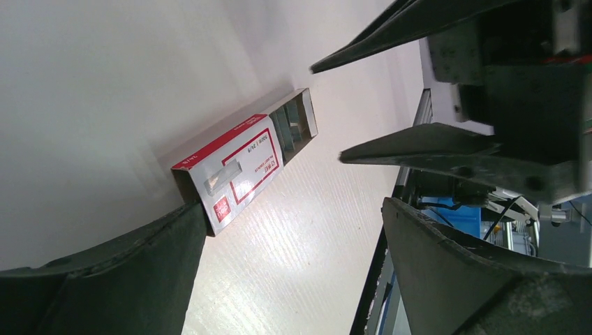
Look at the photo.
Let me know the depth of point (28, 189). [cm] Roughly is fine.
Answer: 9 centimeters
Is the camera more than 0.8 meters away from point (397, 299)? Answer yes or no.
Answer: no
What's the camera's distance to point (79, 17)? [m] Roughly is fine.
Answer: 0.11 meters
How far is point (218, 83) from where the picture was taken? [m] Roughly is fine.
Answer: 0.16 meters
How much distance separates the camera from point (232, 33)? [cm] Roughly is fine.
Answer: 17 centimeters
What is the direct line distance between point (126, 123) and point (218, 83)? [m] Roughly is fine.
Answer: 0.06 meters
